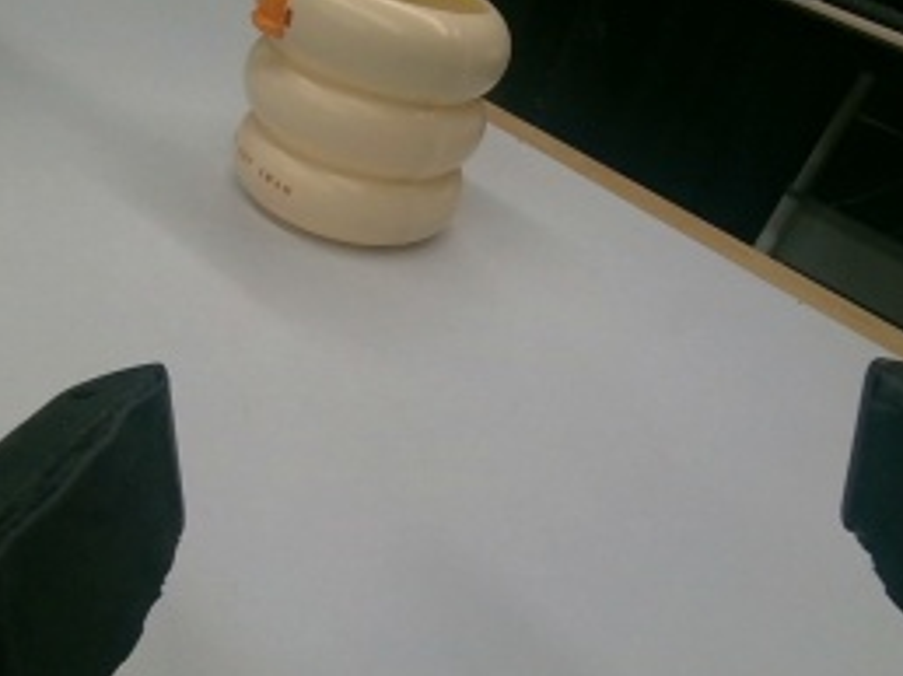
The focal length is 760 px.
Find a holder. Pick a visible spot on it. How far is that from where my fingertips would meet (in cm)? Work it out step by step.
Where the fingertips would meet: at (506, 391), depth ≈ 11.2 cm
Holder: at (369, 92), depth ≈ 28.1 cm
Forward = object depth − fingertip depth = 28.1 − 11.2 = 16.9 cm
Right of the fingertips ≈ -3.7 cm
Down from the fingertips ≈ -10.0 cm
Total distance = √(forward² + right² + down²) = √(16.9² + (-3.7)² + (-10.0)²) = 20.0 cm
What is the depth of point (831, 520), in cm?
26.8
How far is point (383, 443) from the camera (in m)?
0.23
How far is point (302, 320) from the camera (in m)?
0.27
